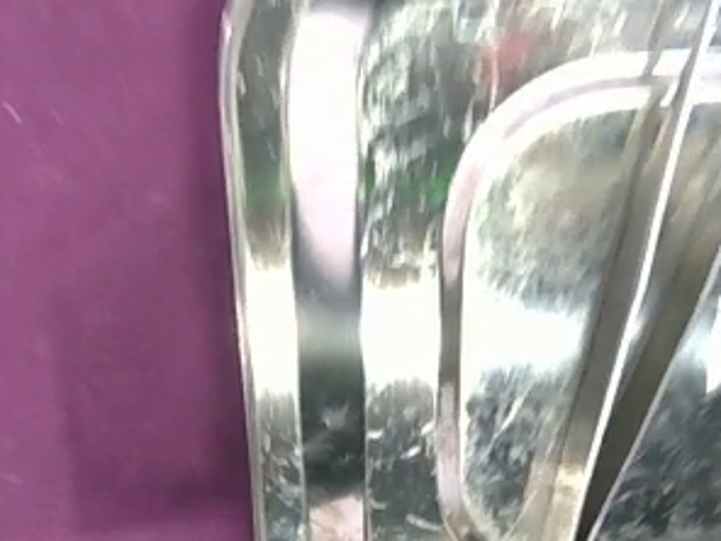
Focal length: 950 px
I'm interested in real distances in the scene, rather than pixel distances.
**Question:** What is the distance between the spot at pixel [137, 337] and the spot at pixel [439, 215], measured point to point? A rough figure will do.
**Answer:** A straight line from the spot at pixel [137, 337] to the spot at pixel [439, 215] would be 5 centimeters long.

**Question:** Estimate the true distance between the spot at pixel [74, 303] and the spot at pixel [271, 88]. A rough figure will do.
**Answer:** The straight-line distance between the spot at pixel [74, 303] and the spot at pixel [271, 88] is 5 centimeters.

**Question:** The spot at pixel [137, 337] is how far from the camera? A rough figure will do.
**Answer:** Looking through the camera, the spot at pixel [137, 337] is about 15 centimeters away.

